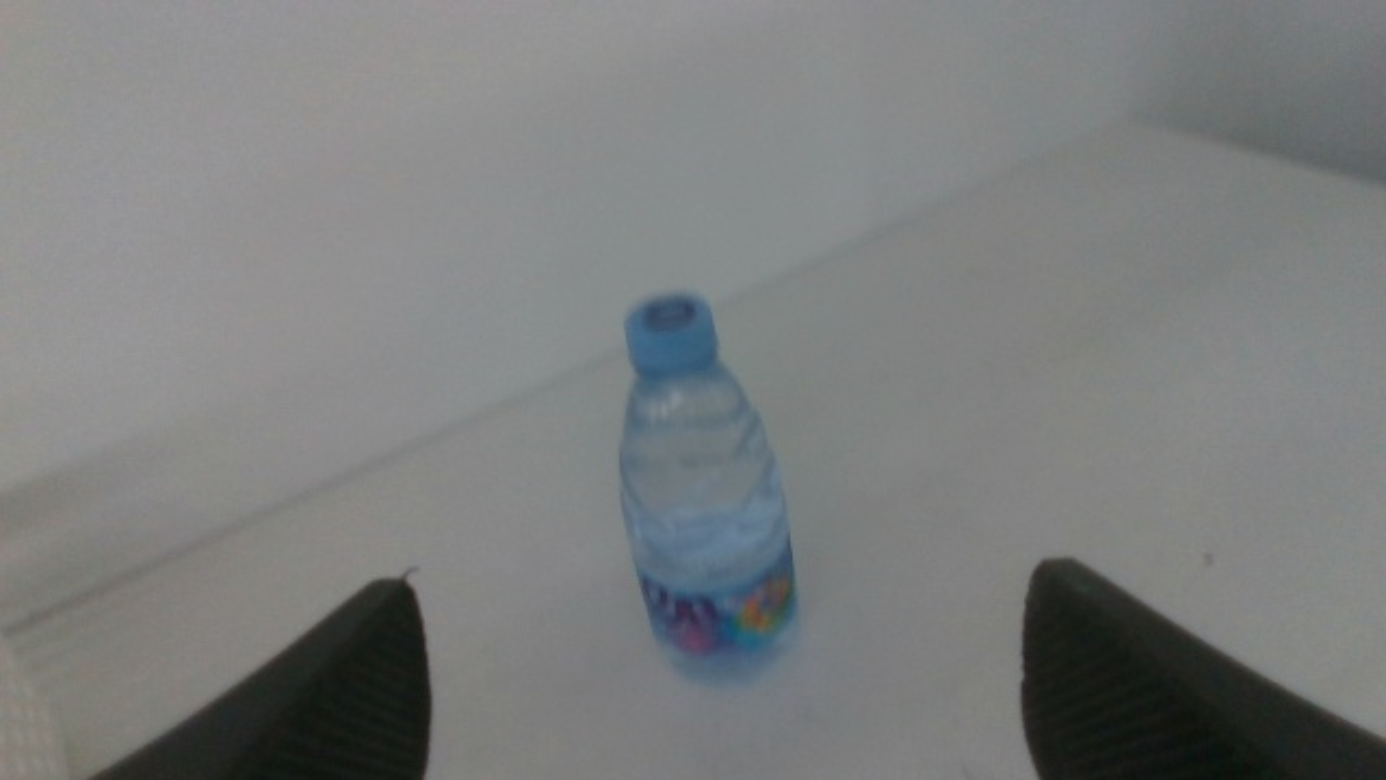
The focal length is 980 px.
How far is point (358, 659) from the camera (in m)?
0.096
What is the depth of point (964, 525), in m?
0.463
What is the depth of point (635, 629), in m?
0.446
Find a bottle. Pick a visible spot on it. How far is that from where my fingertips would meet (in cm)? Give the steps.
Where the fingertips would meet: at (734, 630), depth ≈ 11.9 cm
Bottle: at (709, 497), depth ≈ 35.6 cm
Forward = object depth − fingertip depth = 35.6 − 11.9 = 23.7 cm
Right of the fingertips ≈ -0.2 cm
Down from the fingertips ≈ 0.9 cm
Total distance = √(forward² + right² + down²) = √(23.7² + (-0.2)² + 0.9²) = 23.7 cm
